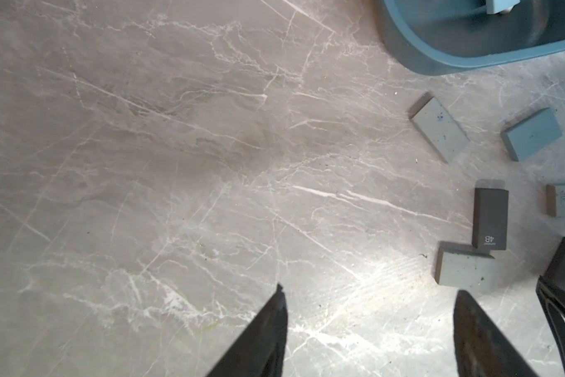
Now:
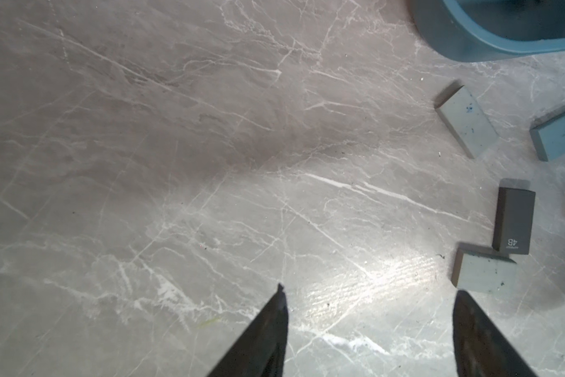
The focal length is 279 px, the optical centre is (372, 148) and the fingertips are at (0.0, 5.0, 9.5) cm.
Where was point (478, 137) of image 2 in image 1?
[450, 143]
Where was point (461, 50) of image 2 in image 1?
[428, 65]
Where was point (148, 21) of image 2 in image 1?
[148, 59]
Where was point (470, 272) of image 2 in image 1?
[451, 269]
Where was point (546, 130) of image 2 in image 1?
[515, 132]
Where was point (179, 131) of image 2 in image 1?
[179, 154]
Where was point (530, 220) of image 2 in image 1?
[505, 218]
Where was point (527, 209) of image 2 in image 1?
[502, 207]
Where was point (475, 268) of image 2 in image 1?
[455, 265]
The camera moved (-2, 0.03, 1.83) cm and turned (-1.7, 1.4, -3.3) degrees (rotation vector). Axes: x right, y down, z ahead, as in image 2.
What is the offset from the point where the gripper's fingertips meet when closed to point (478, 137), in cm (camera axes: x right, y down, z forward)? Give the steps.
Same point in image 1: (450, 143)
Lens distortion: small
Without the rotation = (450, 143) rotated by (1.7, -1.4, 3.3) degrees = (443, 139)
Shift in x = 443 - 478 = -35 px
Pixels from centre = 443 - 372 = 71 px
Depth = (focal length * move right - pixels from centre * move ahead) / shift = (279 * (-2) - 71 * 1.83) / (-35) = (-558 - 129.93) / (-35) = -687.93 / (-35) = 19.7 cm
Right of the camera = (x - centre x) * depth / focal length = (478 - 372) * 19.7 / 279 = 7.5 cm
Down from the camera = (y - centre y) * depth / focal length = (137 - 148) * 19.7 / 279 = -0.8 cm
From the fingertips = (right, down, depth) - fingertips = (7.5, -0.8, 19.7) - (0.0, 5.0, 9.5) = (7.5, -5.8, 10.2) cm
Between the fingers? no
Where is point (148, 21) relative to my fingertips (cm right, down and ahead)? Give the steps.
Same point in image 1: (148, 59)
Lens distortion: small
Without the rotation = (148, 59) rotated by (1.7, -1.4, 3.3) degrees = (140, 34)
Shift in y = 34 - 21 = 13 px
Pixels from centre = 34 - 148 = -114 px
Depth = (focal length * move down - pixels from centre * move ahead) / shift = (279 * 0.03 - (-114) * 1.83) / 13 = (8.37 - (-208.62)) / 13 = 216.99 / 13 = 16.7 cm
Right of the camera ~ -13.4 cm
Down from the camera ~ -7.1 cm
From the fingertips = (right, down, depth) - fingertips = (-13.4, -7.1, 16.7) - (0.0, 5.0, 9.5) = (-13.4, -12.1, 7.2) cm
Between the fingers? no
